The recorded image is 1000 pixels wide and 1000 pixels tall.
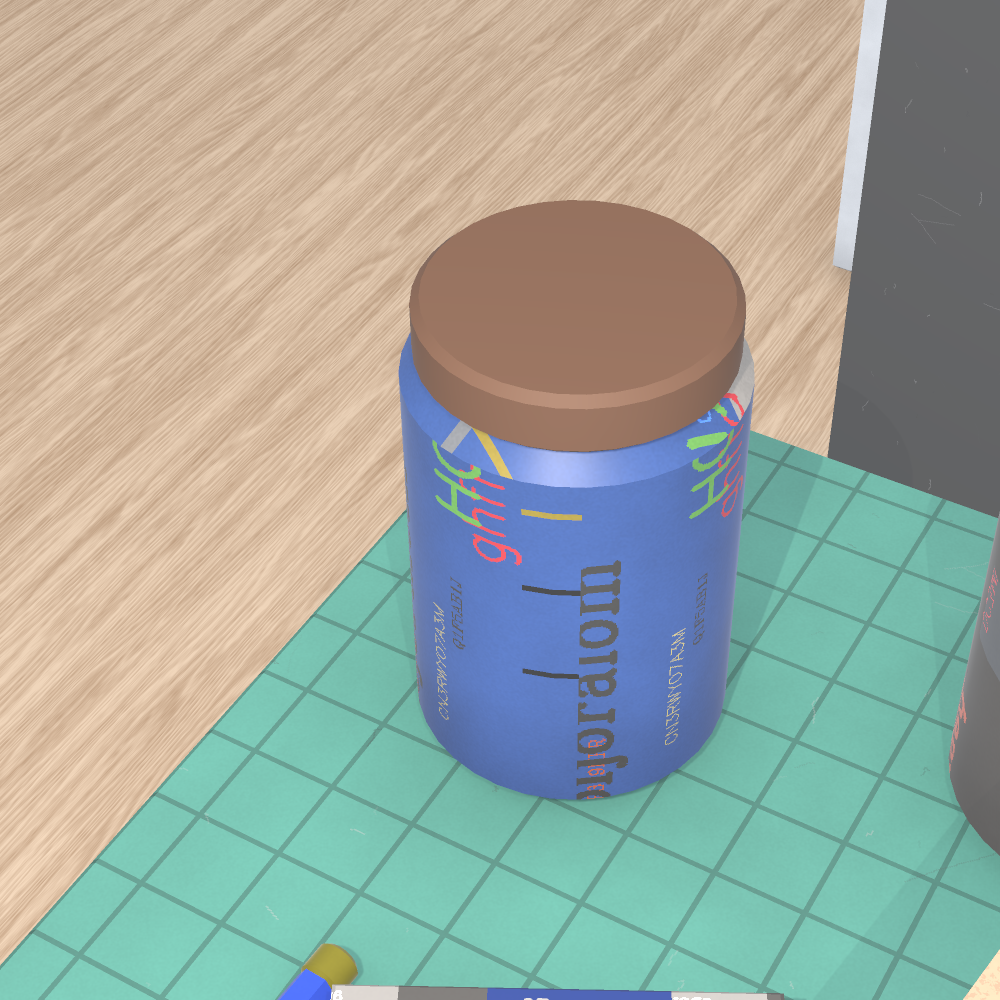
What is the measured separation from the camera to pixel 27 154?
2243 mm

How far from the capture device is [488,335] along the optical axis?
412mm

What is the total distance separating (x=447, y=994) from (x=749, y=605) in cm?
15.9

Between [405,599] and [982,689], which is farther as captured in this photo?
[405,599]

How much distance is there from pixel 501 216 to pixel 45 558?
1403mm

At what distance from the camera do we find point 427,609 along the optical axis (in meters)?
0.46

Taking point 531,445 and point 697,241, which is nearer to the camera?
point 531,445

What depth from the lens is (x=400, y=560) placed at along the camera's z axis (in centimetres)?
54.3

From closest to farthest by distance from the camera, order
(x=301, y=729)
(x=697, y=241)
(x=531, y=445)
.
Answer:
(x=531, y=445) < (x=697, y=241) < (x=301, y=729)

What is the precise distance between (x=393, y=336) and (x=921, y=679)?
152.1cm

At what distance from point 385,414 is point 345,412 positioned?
3.8cm

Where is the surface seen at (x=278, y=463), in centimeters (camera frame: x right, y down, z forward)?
(-20.2, -3.3, 187.0)

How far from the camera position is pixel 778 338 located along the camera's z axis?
1993 mm

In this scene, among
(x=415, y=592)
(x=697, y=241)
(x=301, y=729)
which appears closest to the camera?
(x=697, y=241)

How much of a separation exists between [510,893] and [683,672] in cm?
6.4

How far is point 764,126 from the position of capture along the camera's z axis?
7.431 ft

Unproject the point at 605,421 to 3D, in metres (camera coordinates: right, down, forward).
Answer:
(0.021, -0.015, 0.401)

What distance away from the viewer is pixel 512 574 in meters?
0.43

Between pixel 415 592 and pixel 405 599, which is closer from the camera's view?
pixel 415 592

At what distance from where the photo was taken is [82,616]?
5.682ft

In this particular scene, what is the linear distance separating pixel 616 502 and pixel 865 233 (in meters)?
0.52

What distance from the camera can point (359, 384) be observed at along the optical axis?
195.0 centimetres

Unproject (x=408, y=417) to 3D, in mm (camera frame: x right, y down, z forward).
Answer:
(-19, -17, 428)
